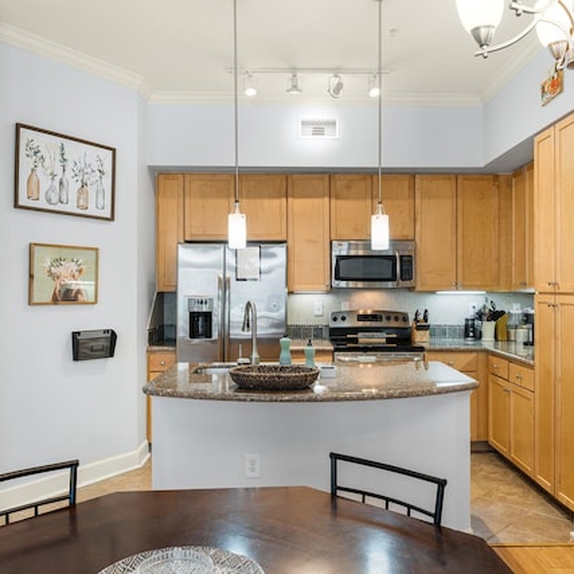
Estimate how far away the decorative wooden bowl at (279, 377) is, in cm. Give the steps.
Endpoints: (230, 376), (318, 376)
Actual size: about 38.8 cm
Size in the image = 318 - 230 = 88 px
Focal length: about 540 px
Distance from the camera = focal length * actual size / size in the image = 540 * 38.8 / 88 = 238.1 cm
